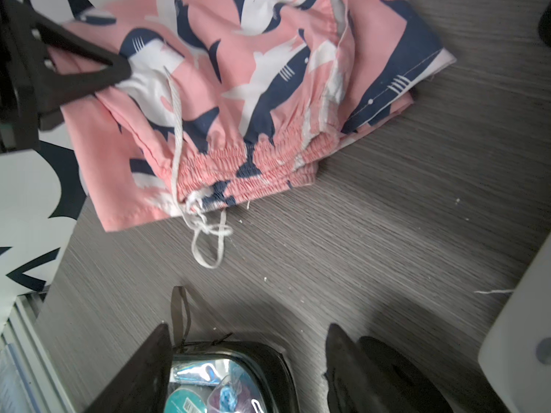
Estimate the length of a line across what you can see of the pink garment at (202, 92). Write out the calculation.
True size: about 26.3 cm
Opposite edges: (68, 129), (432, 31)
Size in the image = sqrt((432 - 68)^2 + (129 - 31)^2) = 377 px
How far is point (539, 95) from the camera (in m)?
0.156
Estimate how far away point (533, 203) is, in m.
0.152
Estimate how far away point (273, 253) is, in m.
0.228
